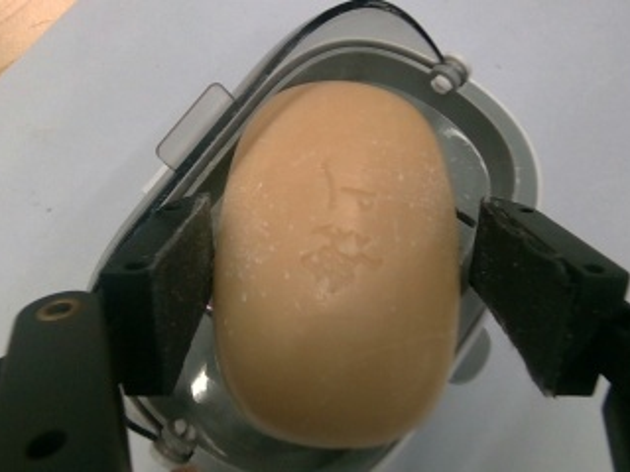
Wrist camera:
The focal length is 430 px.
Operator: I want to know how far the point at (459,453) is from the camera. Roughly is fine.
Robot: Around 15 centimetres.
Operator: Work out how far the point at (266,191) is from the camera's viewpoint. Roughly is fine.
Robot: Around 9 centimetres.
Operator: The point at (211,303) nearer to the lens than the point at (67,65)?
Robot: Yes.
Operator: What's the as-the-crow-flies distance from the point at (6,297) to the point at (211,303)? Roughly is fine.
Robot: Around 11 centimetres.
